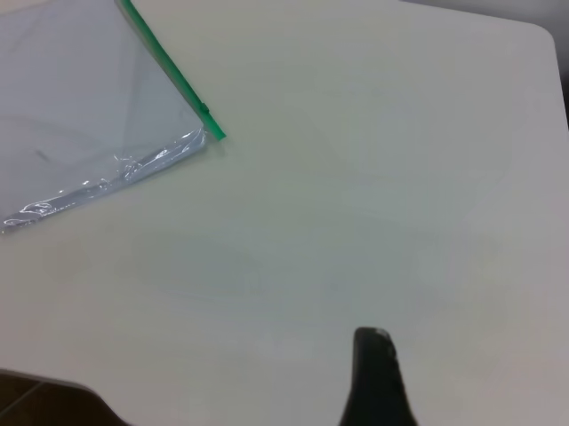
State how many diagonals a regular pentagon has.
A regular pentagon has five diagonals.

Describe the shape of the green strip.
The green strip is long, narrow and straight.

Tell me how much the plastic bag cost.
The photo can't show its price.

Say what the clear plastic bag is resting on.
The clear plastic bag is lying on a pale, flat tabletop.

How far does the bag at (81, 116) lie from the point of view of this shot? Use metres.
0.583

